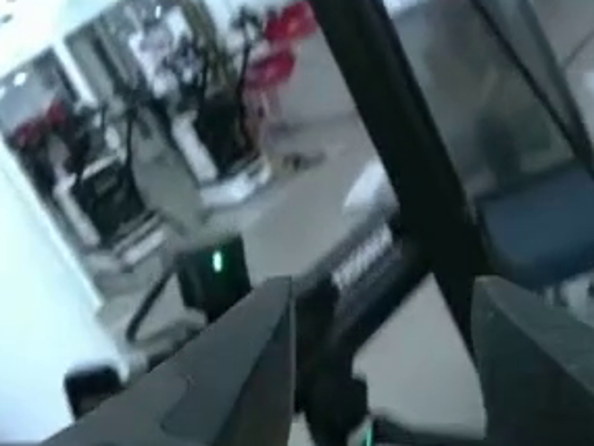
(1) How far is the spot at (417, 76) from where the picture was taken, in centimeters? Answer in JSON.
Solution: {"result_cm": 44.8}
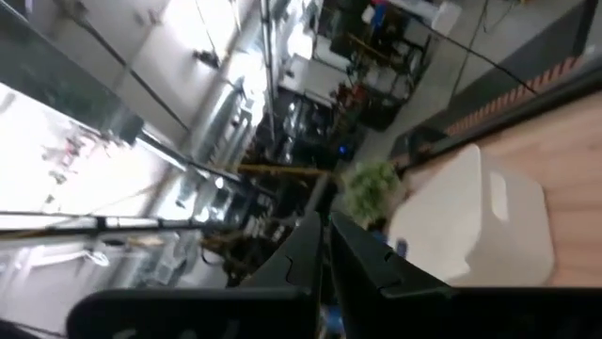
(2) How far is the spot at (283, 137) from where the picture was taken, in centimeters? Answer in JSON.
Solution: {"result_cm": 524.4}
